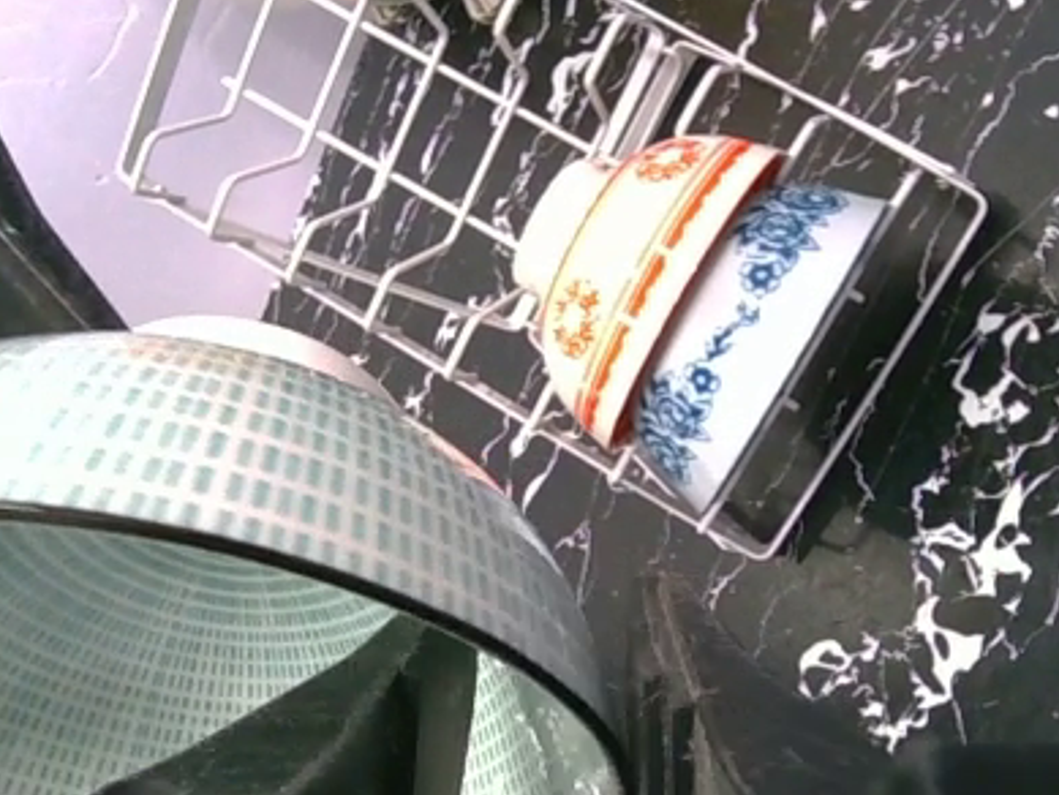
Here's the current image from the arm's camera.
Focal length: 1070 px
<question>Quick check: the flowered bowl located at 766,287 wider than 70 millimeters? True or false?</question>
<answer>false</answer>
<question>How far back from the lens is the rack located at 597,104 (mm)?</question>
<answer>Maybe 540 millimeters.</answer>
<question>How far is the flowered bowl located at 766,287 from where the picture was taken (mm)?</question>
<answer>It's 303 millimeters away.</answer>
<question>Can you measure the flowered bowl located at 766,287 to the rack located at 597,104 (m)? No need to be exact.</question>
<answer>Straight line: 0.28 meters.</answer>
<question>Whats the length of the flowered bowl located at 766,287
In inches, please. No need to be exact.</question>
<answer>Around 4 inches, longest side.</answer>
